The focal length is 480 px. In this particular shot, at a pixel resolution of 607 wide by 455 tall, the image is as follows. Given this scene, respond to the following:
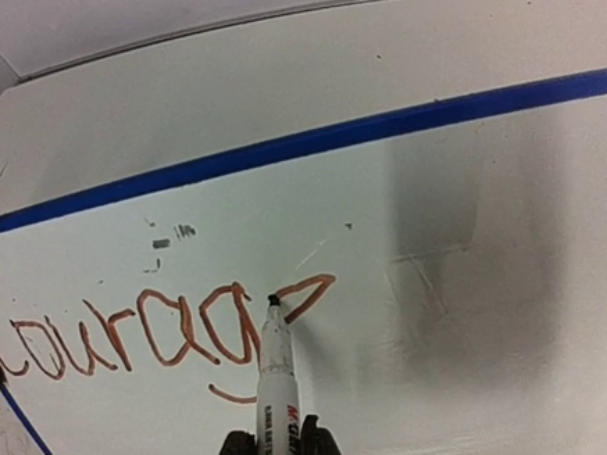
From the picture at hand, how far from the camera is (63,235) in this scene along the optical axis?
14.8 cm

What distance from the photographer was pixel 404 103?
394mm

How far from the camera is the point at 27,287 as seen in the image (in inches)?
6.45

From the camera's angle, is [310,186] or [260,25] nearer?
[310,186]

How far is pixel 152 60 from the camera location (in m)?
0.572

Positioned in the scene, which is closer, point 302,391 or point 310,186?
point 310,186

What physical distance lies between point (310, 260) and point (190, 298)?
0.042 metres

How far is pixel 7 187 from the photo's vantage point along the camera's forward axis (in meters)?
0.532

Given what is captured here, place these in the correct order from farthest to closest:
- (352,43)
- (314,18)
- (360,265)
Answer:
1. (314,18)
2. (352,43)
3. (360,265)

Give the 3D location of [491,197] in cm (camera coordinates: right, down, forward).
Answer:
(4.8, -0.7, 11.5)

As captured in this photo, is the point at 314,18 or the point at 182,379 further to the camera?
the point at 314,18

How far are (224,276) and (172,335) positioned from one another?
34 mm

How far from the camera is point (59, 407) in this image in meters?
0.193

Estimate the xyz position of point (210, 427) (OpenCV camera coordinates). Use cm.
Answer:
(-3.6, 7.9, 17.5)

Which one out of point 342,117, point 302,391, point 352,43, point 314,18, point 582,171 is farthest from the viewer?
point 314,18

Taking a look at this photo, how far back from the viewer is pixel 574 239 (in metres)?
0.117

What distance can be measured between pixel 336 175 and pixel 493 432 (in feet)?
0.357

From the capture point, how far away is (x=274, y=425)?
8.9 cm

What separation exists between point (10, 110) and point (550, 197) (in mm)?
783

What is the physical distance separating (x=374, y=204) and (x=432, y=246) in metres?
0.020

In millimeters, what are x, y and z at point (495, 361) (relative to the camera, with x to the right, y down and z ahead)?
(60, 42, 138)

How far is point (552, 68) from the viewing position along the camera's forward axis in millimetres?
363

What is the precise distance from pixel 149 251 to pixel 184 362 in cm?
4.5
